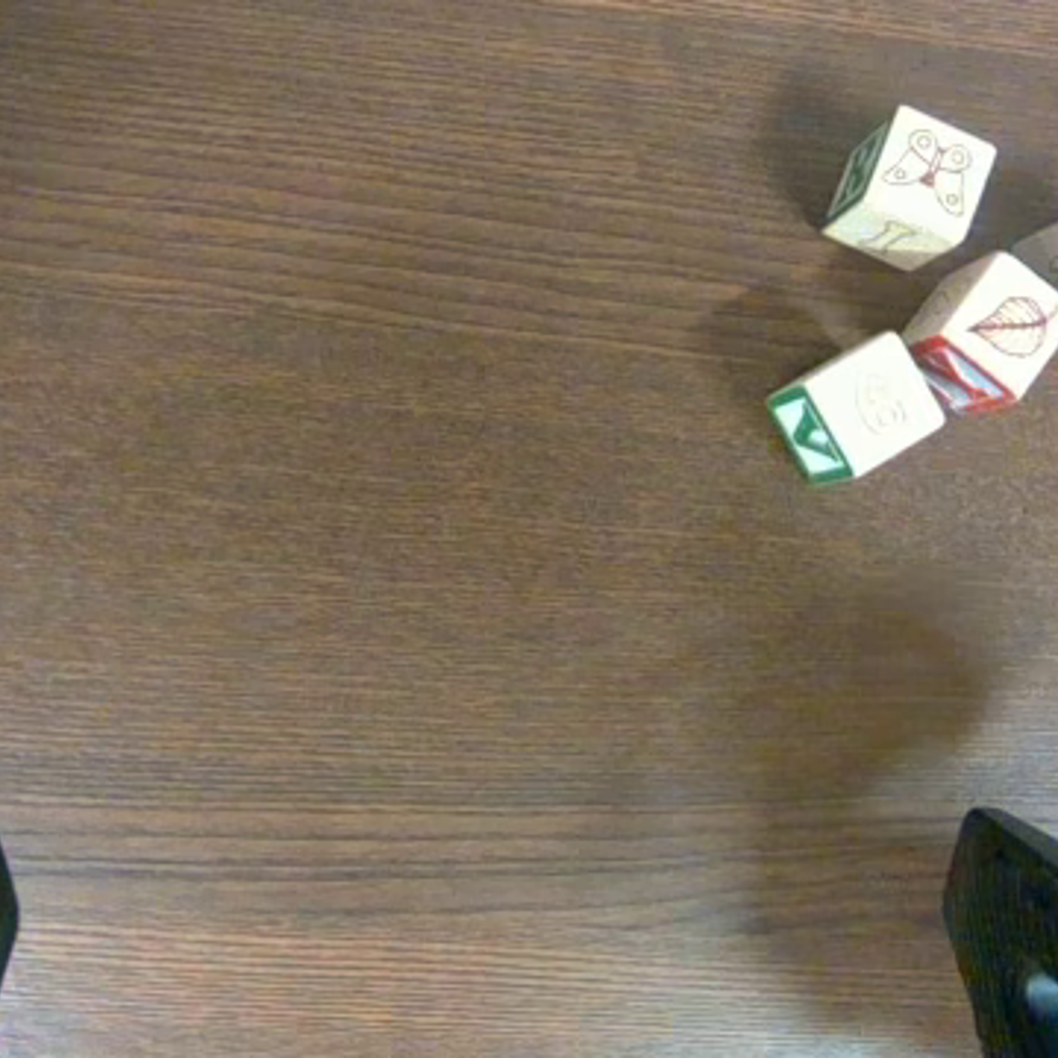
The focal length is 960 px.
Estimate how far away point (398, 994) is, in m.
0.271
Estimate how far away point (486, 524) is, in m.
0.278
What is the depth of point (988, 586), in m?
0.290
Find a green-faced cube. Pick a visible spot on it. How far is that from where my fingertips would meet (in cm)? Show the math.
Where the fingertips would meet: at (478, 869), depth ~ 9.5 cm
Green-faced cube: at (859, 409), depth ~ 25.6 cm
Ahead = object depth - fingertip depth = 25.6 - 9.5 = 16.1 cm
Right of the fingertips ~ 10.1 cm
Down from the fingertips ~ -6.7 cm
Distance = sqrt(ahead**2 + right**2 + down**2) = sqrt(16.1**2 + 10.1**2 + (-6.7)**2) = 20.2 cm
